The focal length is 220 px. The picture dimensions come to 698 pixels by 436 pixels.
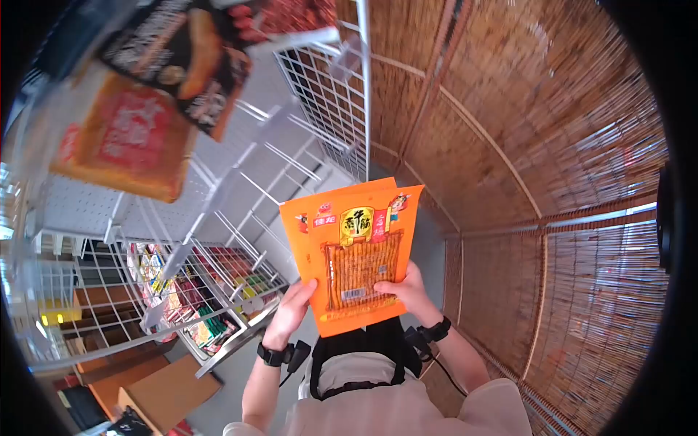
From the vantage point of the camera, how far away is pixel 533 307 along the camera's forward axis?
1.407 ft

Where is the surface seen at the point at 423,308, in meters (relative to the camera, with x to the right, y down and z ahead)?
(0.167, 0.170, 0.373)

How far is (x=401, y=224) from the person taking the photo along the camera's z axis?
345 mm

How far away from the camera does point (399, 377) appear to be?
38.4 cm

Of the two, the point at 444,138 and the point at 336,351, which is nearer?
the point at 336,351

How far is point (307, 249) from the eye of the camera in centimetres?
31.7

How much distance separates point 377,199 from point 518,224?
0.573 m

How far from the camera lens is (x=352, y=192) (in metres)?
0.289

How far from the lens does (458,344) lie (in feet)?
1.129

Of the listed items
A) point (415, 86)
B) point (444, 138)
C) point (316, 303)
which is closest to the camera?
point (316, 303)

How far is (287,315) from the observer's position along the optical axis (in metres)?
0.324

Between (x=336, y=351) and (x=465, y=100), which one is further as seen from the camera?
(x=336, y=351)

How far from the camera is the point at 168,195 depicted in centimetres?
27.0

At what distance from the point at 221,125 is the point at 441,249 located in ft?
5.184

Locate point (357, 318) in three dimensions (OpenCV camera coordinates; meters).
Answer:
(0.043, 0.190, 0.391)

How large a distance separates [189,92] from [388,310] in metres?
0.482

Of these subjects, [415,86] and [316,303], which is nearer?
[316,303]

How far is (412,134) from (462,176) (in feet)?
0.892

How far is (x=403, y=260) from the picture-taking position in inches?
14.90

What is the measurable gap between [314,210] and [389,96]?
2.055 ft

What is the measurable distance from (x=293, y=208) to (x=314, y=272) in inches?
4.18

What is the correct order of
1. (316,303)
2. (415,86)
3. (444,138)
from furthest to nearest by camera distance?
(444,138) → (415,86) → (316,303)

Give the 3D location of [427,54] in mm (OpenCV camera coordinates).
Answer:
(237, -417, 418)
